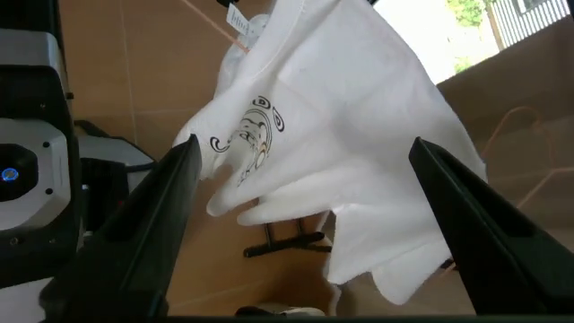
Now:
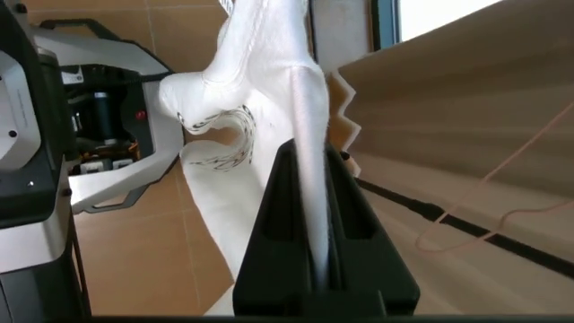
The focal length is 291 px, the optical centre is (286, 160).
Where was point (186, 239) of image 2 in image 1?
out of view
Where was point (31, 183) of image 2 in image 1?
[52, 241]
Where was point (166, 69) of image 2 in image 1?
[151, 160]
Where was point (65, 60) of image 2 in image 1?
hidden
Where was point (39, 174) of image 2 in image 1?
[62, 231]
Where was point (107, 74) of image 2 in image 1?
[93, 167]
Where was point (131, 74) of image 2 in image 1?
[117, 166]
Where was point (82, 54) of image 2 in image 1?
hidden
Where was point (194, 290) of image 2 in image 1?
out of view
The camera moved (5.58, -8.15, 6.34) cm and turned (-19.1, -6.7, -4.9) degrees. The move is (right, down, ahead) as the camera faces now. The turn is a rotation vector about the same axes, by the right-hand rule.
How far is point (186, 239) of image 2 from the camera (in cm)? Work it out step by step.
In image 1: out of view, so can't triangulate
Depth: about 132.7 cm
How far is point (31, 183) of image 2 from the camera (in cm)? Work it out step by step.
In image 1: (52, 241)
Lens distortion: too large to triangulate
Depth: about 35.0 cm
